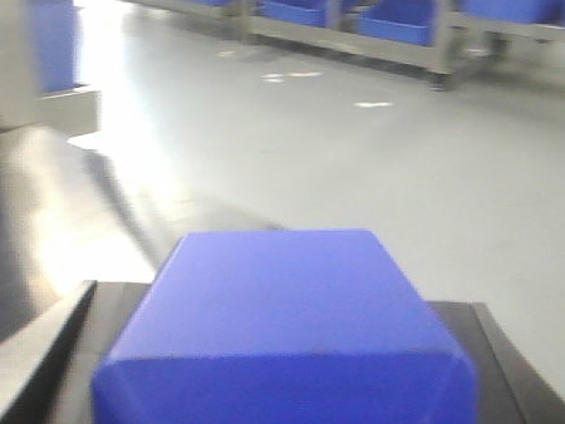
Input: What is the distance between the point at [348, 190] and the point at [387, 186], measured point to point (feet)? Leave out the unit.
Output: 0.5
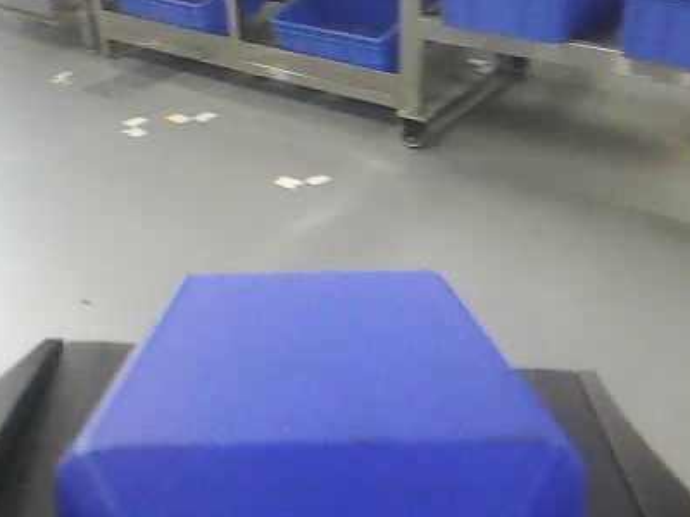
Input: What is the distance between the point at [138, 107] and the point at [392, 247], measured point to point (feet)? Leave out the unit.
Output: 3.7
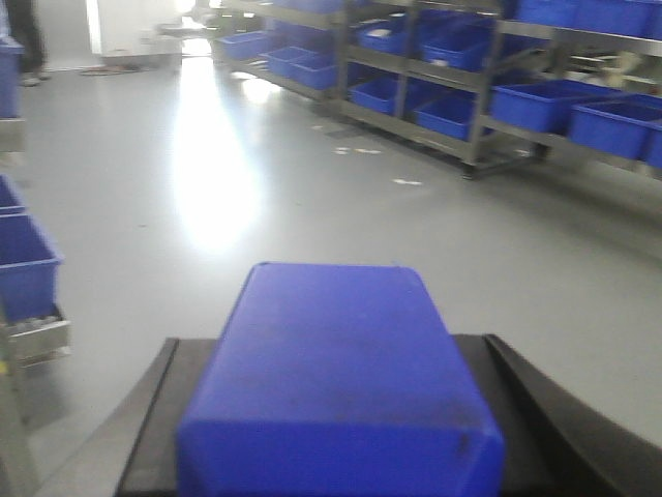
Input: What is the distance between the point at [560, 282] and the point at [290, 187], measured point to point (feet)? Leave out the unit.
Output: 4.6
